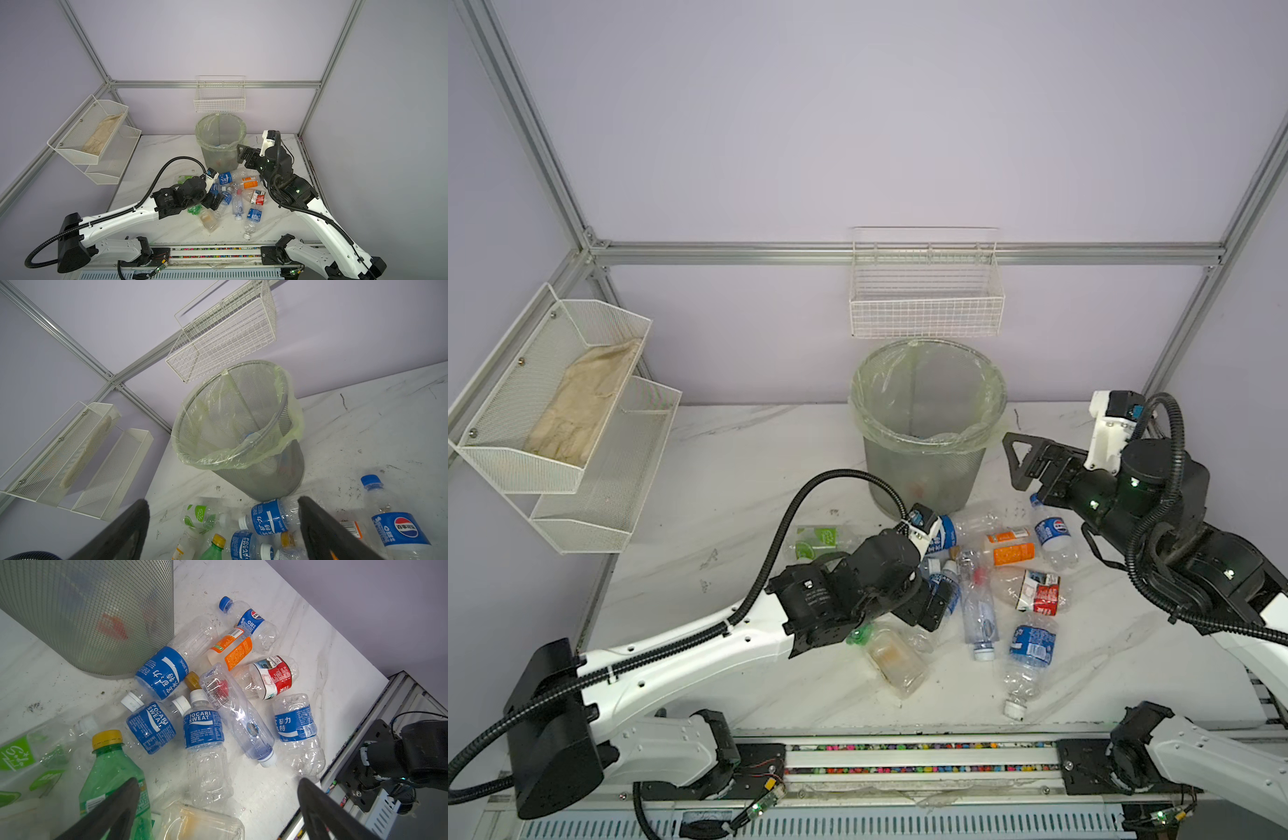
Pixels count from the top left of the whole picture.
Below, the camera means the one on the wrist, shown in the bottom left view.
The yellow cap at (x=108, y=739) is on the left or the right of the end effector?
Left.
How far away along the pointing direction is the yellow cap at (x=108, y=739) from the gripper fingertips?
8.2 cm.
